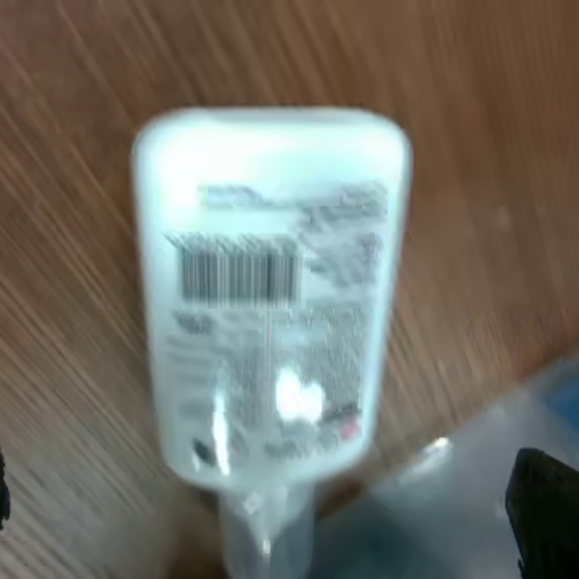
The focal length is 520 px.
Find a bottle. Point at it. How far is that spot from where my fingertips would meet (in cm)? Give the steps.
Where the fingertips would meet: pixel (255, 475), depth ≈ 9.5 cm
Bottle: pixel (271, 185), depth ≈ 10.7 cm
Forward = object depth - fingertip depth = 10.7 - 9.5 = 1.2 cm
Right of the fingertips ≈ 0.3 cm
Down from the fingertips ≈ -5.5 cm
Straight-line distance = √(forward² + right² + down²) = √(1.2² + 0.3² + (-5.5)²) = 5.6 cm
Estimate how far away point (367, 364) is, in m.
0.13
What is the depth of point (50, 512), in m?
0.17
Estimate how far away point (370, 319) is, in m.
0.13
